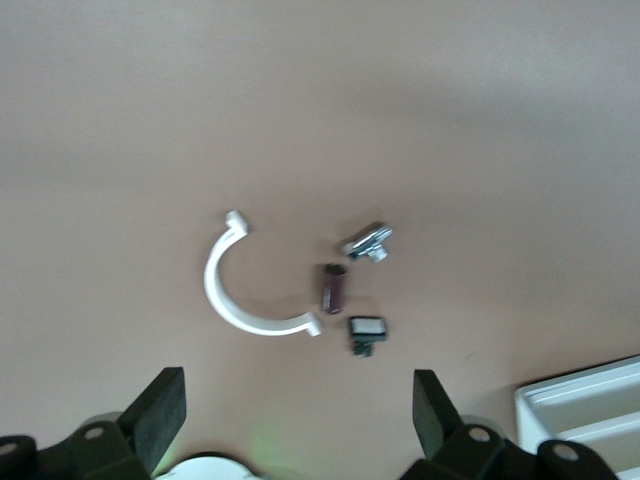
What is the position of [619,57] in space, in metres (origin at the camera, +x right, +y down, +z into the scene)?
(0.318, -0.200, 0.413)

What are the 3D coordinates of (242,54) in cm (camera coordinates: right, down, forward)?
(-8.1, -19.1, 38.8)

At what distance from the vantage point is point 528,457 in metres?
0.103

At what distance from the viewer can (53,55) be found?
0.377 m

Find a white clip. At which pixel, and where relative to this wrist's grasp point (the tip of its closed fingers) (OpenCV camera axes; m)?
(229, 310), offset (-0.112, 0.024, 0.342)

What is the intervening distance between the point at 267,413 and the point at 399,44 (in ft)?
1.803

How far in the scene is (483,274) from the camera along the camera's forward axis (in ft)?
1.724

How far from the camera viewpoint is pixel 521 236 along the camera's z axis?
0.503 meters

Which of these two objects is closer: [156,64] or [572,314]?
[156,64]

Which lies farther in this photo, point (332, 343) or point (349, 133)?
point (332, 343)

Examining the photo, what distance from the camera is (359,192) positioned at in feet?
1.513

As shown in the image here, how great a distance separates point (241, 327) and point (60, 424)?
0.359 metres

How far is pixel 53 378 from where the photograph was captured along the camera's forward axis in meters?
0.559

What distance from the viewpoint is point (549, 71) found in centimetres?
41.4

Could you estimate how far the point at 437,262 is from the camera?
20.13 inches

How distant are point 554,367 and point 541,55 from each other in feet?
1.537

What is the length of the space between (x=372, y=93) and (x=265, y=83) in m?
0.113
